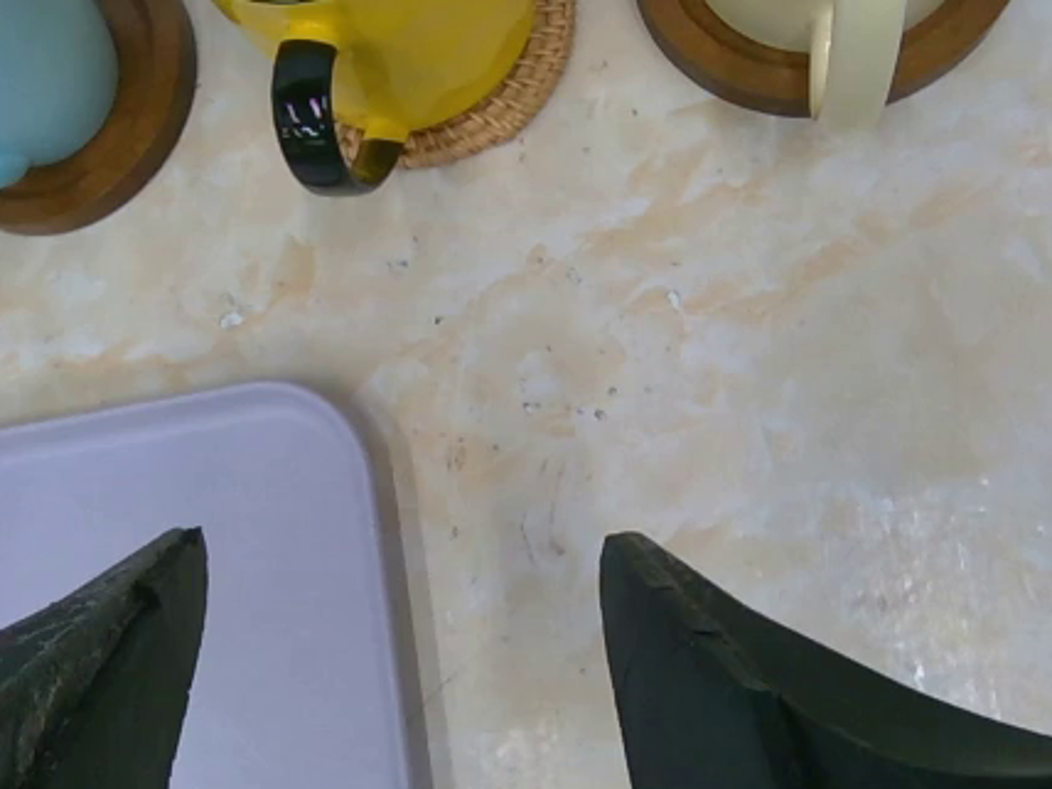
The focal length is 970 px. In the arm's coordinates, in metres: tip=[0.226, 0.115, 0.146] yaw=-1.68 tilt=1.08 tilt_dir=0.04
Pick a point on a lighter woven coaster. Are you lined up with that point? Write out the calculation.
Lighter woven coaster: at (502, 116)
Going straight down, the gripper lands at: (536, 577)
Error right in the image ≈ -0.005 m
Error up in the image ≈ 0.137 m
Image right, in the arm's axes = (cos(yaw), sin(yaw)) = (cos(-1.68), sin(-1.68)) = (-0.109, -0.994)
Image up, in the arm's axes = (-sin(yaw), cos(yaw)) = (0.994, -0.109)
Move = error right × image right + error up × image up = -0.005 × (-0.109, -0.994) + 0.137 × (0.994, -0.109) = (0.137, -0.010) m
New position = tip + move = (0.226, 0.115) + (0.137, -0.010) = (0.363, 0.105) m
Distance to move = √(0.137² + (-0.010)²) = 0.137 m
Lined up (within 0.02 m)? 0.137 ≥ 0.02, so no
